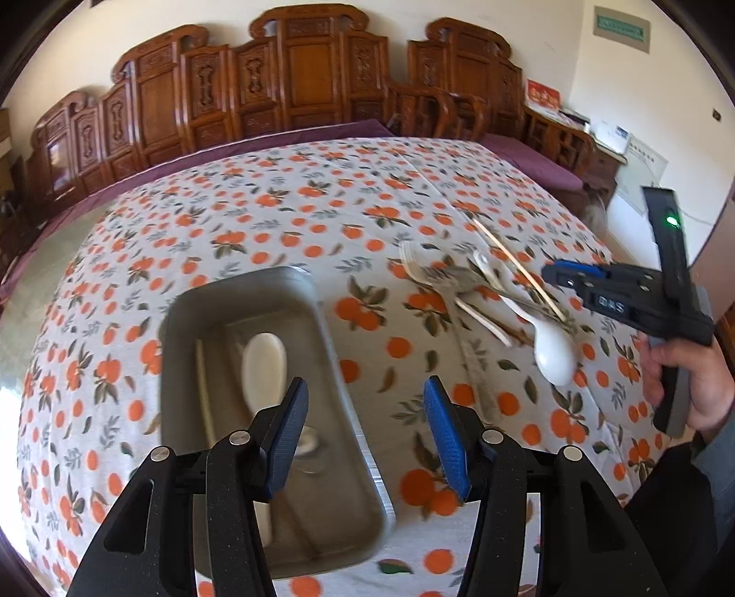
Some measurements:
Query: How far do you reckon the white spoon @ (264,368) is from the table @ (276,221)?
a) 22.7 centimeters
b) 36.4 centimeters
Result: a
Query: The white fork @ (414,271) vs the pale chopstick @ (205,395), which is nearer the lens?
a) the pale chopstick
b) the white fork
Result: a
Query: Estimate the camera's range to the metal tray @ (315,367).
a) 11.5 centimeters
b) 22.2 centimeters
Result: b
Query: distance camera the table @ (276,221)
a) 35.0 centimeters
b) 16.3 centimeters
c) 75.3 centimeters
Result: a
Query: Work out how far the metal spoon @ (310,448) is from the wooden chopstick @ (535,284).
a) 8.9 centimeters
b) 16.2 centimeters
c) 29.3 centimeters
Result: c
